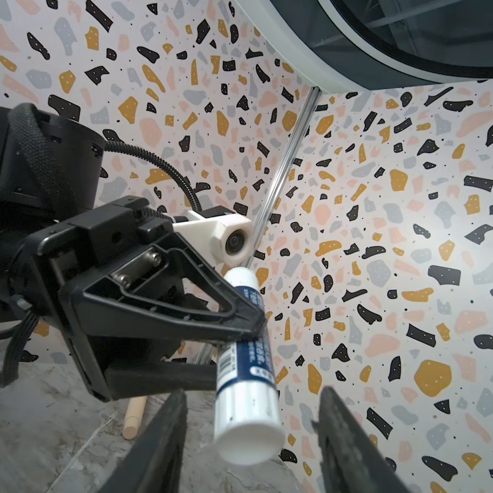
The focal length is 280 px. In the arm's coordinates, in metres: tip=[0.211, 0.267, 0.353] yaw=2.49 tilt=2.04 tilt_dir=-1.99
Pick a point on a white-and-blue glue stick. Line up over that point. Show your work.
White-and-blue glue stick: pixel (245, 383)
Spot straight below the gripper: (244, 415)
Gap right in the picture ~ -0.002 m
Gap up in the picture ~ 0.010 m
Picture right, in the arm's axes = (cos(yaw), sin(yaw)) = (cos(2.49), sin(2.49)) = (-0.795, 0.606)
Picture up, in the arm's axes = (-sin(yaw), cos(yaw)) = (-0.606, -0.795)
Move = gap right * picture right + gap up * picture up = -0.002 * (-0.795, 0.606) + 0.010 * (-0.606, -0.795) = (-0.004, -0.009) m
Target = tip + move = (0.211, 0.267) + (-0.004, -0.009) = (0.207, 0.258) m
Distance to move = sqrt((-0.004)**2 + (-0.009)**2) = 0.010 m
Lined up to begin with (within 0.02 m)? 0.010 < 0.02, so yes
